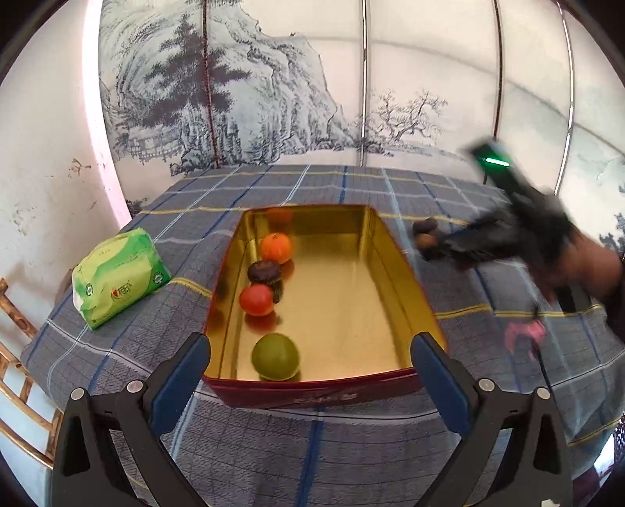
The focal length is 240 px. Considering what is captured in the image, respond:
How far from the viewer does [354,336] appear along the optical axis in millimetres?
215

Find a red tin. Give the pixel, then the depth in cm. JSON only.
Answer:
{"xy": [324, 392], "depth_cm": 13.9}

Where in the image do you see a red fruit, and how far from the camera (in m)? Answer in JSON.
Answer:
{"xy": [257, 299], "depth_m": 0.211}

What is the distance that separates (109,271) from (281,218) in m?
0.235

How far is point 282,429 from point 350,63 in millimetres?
843

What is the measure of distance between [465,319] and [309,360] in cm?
16.6

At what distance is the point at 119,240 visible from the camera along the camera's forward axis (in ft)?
0.763

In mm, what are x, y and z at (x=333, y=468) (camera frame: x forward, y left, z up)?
(121, -16, -141)

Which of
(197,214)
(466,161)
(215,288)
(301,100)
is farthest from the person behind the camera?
(466,161)

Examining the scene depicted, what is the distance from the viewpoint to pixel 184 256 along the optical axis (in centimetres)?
31.2

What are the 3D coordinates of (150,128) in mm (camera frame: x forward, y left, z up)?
(616, 573, 489)

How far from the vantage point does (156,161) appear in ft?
2.309

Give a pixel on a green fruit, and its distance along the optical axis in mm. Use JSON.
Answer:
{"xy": [275, 356], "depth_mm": 165}

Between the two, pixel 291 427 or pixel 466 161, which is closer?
pixel 291 427

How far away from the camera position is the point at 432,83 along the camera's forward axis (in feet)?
1.741

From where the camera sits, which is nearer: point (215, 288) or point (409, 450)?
point (409, 450)

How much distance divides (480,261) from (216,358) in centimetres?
23.8

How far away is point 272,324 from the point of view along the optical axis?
226mm

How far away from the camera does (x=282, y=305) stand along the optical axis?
24.5 centimetres

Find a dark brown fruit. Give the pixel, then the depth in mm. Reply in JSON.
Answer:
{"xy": [264, 271], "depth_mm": 250}

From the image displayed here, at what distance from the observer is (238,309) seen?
23.7cm
